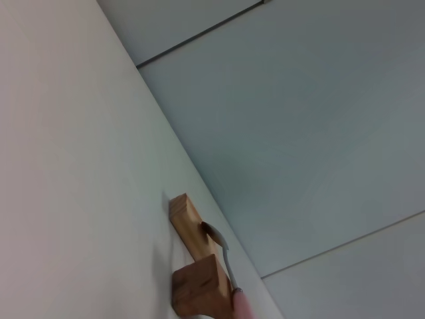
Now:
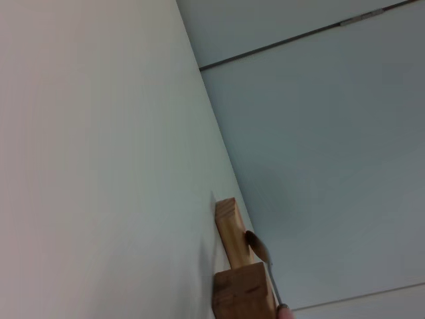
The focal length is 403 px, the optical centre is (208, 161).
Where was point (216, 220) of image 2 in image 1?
[170, 219]
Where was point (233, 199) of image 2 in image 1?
[185, 194]
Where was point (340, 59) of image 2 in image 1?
[270, 36]
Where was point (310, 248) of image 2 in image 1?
[274, 215]
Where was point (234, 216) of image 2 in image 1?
[186, 213]
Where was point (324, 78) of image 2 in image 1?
[257, 56]
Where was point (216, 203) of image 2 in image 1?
[169, 202]
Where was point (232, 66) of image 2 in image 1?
[168, 59]
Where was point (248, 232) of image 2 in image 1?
[203, 223]
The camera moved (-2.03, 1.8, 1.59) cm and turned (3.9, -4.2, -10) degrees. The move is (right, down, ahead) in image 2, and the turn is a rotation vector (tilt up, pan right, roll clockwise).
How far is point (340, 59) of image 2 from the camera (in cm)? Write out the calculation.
Match in image 1: (270, 36)
Lens distortion: small
Corrected for the turn = (270, 36) rotated by (-3.9, 4.2, 10) degrees = (318, 79)
Parallax in x = 318 − 340 = -22 px
Pixels from centre = 318 − 208 = 110 px
Depth = (focal length × move right − pixels from centre × move ahead) / parallax = (403 × (-2.03) − 110 × 1.59) / (-22) = (-818.09 − 174.9) / (-22) = -992.99 / (-22) = 45.1 cm
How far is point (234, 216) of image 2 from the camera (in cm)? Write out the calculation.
Match in image 1: (186, 213)
Lens distortion: small
Corrected for the turn = (186, 213) rotated by (-3.9, 4.2, 10) degrees = (204, 239)
Parallax in x = 204 − 234 = -30 px
Pixels from centre = 204 − 208 = -4 px
Depth = (focal length × move right − pixels from centre × move ahead) / parallax = (403 × (-2.03) − (-4) × 1.59) / (-30) = (-818.09 − (-6.36)) / (-30) = -811.73 / (-30) = 27.1 cm
